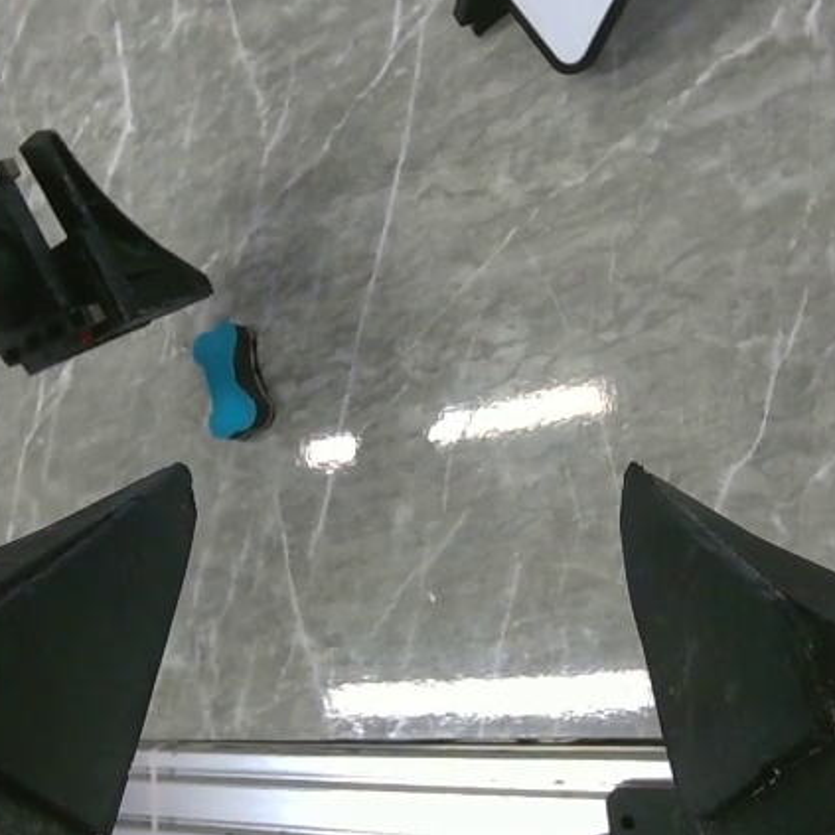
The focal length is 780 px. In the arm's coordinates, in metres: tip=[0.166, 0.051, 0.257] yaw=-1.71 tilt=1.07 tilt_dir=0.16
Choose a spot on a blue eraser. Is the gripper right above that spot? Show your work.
Blue eraser: at (224, 350)
Where the gripper would land: (677, 487)
Offset right in the picture ≈ -0.269 m
Offset up in the picture ≈ 0.084 m
Picture right, in the arm's axes = (cos(yaw), sin(yaw)) = (cos(-1.71), sin(-1.71)) = (-0.139, -0.990)
Picture up, in the arm's axes = (-sin(yaw), cos(yaw)) = (0.990, -0.139)
Move = offset right × picture right + offset up × picture up = -0.269 × (-0.139, -0.990) + 0.084 × (0.990, -0.139) = (0.121, 0.255) m
New position = tip + move = (0.166, 0.051) + (0.121, 0.255) = (0.287, 0.306) m
Distance to move = √(0.121² + 0.255²) = 0.282 m
Lined up (within 0.02 m)? 0.282 ≥ 0.02, so no
